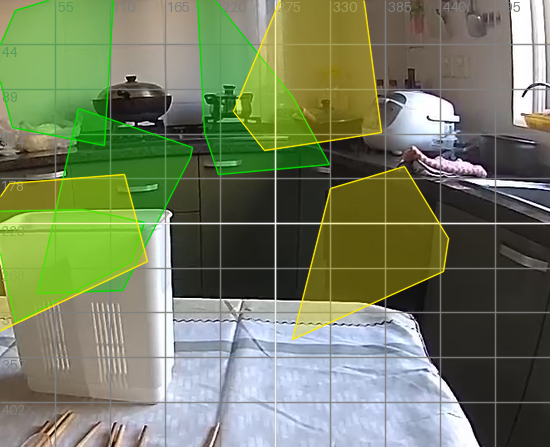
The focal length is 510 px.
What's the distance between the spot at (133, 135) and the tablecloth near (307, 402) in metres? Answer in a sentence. Going straight from the spot at (133, 135) to the tablecloth near (307, 402) covers 1.80 metres.
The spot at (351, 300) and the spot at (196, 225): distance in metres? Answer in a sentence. Going straight from the spot at (351, 300) to the spot at (196, 225) covers 0.67 metres.
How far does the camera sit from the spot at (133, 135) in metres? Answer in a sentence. In this image, the depth of the spot at (133, 135) is roughly 2.04 metres.
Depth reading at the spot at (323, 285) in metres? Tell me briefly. The spot at (323, 285) sits 1.90 metres from the camera.
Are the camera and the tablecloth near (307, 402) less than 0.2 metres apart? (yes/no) No
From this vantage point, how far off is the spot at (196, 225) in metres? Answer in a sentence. The photo places the spot at (196, 225) at a depth of 1.96 metres.
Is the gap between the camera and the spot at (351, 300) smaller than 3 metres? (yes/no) Yes
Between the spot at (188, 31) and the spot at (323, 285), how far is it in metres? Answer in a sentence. The segment joining the spot at (323, 285) and the spot at (188, 31) has a length of 1.34 metres.
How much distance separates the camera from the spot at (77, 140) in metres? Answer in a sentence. From where the picture was taken, the spot at (77, 140) is about 2.06 metres away.
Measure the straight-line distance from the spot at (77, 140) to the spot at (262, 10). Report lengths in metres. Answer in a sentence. Going straight from the spot at (77, 140) to the spot at (262, 10) covers 1.11 metres.
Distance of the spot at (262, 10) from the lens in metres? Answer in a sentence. The distance between the camera and the spot at (262, 10) comes out to 2.41 metres.
